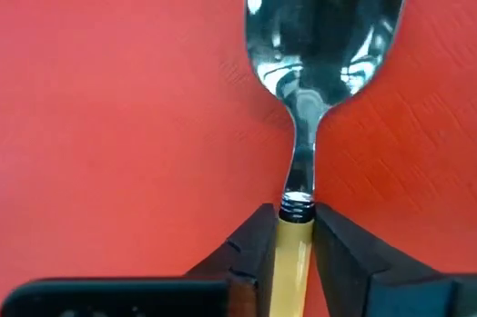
To aim at the spoon near (x=309, y=108), where should the TCP go, across and up or down? In meters, please. -> Move 0.003 metres to the right and 0.040 metres up to align with the spoon near (x=309, y=108).
How far is the spoon near (x=309, y=108) from where the picture was taken? In meters, please. -> Roughly 0.091 metres.
